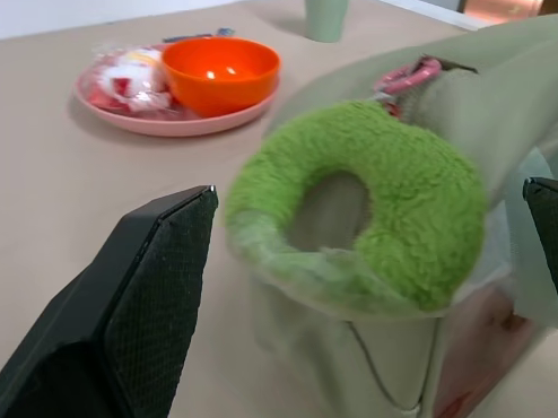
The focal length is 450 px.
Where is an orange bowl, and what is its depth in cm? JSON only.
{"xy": [226, 62], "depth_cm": 48.0}
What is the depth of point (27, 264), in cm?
26.9
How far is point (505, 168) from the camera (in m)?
0.124
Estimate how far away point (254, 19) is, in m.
0.725
